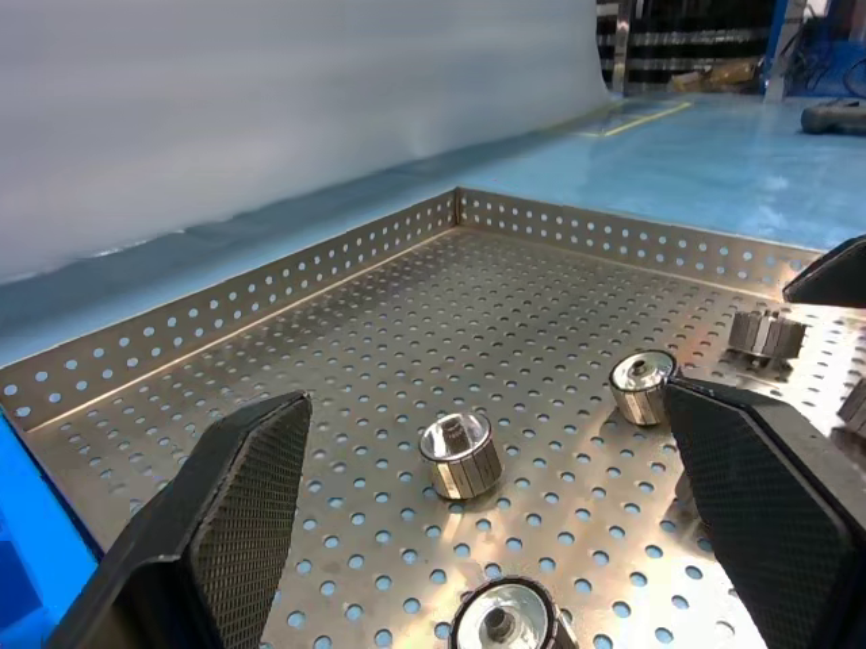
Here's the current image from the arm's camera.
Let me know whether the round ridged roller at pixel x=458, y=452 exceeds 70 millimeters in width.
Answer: no
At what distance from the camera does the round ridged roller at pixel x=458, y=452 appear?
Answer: 25 centimeters
